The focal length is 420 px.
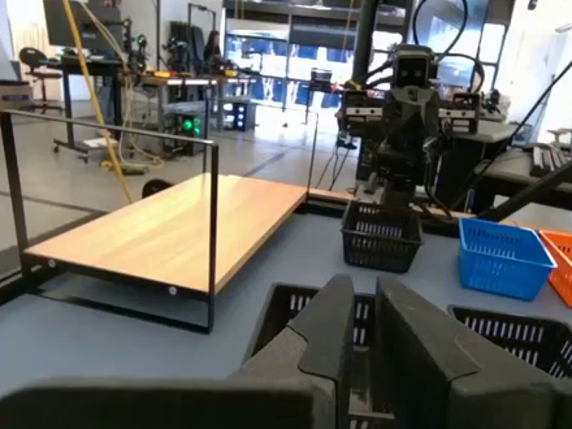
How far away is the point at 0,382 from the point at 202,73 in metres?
4.08

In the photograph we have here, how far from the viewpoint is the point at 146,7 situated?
3.99 m

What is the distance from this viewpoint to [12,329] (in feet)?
1.29

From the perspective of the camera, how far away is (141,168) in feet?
12.04

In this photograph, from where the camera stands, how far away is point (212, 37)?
401.7 cm

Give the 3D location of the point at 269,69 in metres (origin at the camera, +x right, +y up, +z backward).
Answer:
(-0.146, 1.393, -4.111)

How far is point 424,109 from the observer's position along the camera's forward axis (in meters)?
0.51

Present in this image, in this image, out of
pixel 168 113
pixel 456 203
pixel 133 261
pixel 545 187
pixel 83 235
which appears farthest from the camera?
pixel 168 113

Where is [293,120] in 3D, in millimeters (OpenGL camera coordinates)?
(79, 911, -4117)

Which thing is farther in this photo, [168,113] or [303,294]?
[168,113]

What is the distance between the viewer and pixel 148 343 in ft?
1.27

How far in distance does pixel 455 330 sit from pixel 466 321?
1.137 feet

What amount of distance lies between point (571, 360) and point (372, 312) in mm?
175

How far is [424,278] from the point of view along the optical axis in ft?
1.81

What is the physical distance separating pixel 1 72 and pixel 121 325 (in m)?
4.98

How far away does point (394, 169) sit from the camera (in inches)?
28.52

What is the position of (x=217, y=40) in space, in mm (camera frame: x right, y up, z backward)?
(-625, 1615, -4020)

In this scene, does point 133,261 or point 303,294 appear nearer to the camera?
point 303,294

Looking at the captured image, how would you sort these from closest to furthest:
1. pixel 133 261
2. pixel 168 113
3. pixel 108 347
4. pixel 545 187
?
pixel 108 347
pixel 133 261
pixel 545 187
pixel 168 113

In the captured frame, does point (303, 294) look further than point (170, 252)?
No

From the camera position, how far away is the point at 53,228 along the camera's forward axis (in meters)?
2.72

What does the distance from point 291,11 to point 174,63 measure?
3.893ft

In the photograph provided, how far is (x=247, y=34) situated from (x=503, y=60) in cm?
230.6
